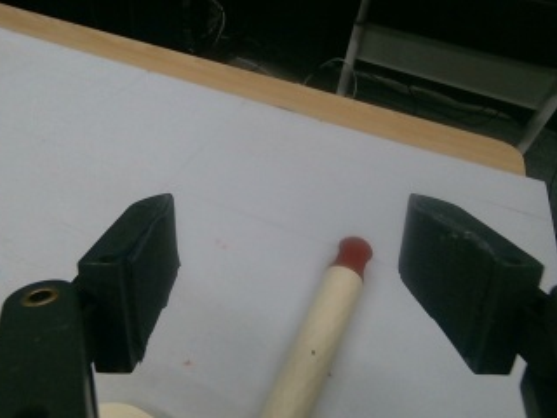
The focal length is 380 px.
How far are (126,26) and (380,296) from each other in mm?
1564

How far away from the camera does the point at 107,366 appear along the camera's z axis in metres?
0.071

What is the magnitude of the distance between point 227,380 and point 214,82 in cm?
34.7

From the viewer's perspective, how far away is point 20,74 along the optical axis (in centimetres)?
37.7

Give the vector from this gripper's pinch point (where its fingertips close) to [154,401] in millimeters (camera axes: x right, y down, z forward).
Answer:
(-63, 86, 65)

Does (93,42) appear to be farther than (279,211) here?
Yes

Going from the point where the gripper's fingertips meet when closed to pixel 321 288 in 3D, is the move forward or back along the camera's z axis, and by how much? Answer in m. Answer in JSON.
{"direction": "forward", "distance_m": 0.107}

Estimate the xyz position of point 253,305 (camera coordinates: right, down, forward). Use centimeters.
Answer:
(-1.5, 5.7, 22.2)

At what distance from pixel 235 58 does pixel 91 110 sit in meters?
1.524

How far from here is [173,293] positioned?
22.0cm

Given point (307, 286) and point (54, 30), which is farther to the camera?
point (54, 30)

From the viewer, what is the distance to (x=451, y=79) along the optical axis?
1479 millimetres

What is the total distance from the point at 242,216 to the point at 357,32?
1.429m

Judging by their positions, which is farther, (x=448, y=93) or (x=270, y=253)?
(x=448, y=93)

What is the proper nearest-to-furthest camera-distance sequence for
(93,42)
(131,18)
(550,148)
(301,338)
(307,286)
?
(301,338)
(307,286)
(93,42)
(131,18)
(550,148)

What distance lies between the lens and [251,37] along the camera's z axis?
1.724m

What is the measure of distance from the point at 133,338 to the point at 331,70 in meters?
1.703

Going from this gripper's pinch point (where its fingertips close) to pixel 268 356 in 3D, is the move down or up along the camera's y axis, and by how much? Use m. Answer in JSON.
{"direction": "down", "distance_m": 0.072}

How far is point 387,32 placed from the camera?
1.457 metres

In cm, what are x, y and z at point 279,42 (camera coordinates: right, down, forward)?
(0.2, -73.8, 167.8)

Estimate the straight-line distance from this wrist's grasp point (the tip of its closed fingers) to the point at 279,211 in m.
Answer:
0.167

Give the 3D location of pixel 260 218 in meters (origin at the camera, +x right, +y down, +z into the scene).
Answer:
(-0.013, 0.007, 0.272)

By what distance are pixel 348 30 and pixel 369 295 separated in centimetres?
149.6

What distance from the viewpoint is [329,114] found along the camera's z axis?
16.48 inches

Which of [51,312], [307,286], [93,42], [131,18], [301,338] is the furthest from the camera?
[131,18]

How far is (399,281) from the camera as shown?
0.816ft

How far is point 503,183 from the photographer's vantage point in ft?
1.100
